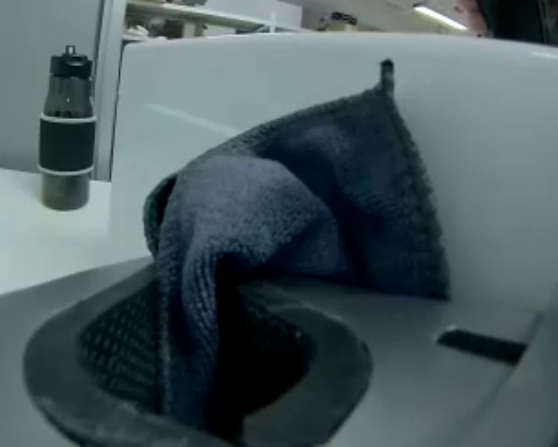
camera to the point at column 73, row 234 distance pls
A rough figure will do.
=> around 33 cm
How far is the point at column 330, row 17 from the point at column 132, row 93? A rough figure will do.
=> around 398 cm
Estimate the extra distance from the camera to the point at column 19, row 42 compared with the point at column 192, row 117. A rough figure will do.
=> around 16 cm
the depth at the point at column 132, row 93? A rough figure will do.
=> around 17 cm
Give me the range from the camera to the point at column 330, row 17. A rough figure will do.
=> around 310 cm
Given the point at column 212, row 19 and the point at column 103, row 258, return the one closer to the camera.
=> the point at column 103, row 258
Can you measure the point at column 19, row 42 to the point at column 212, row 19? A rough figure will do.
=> around 299 cm
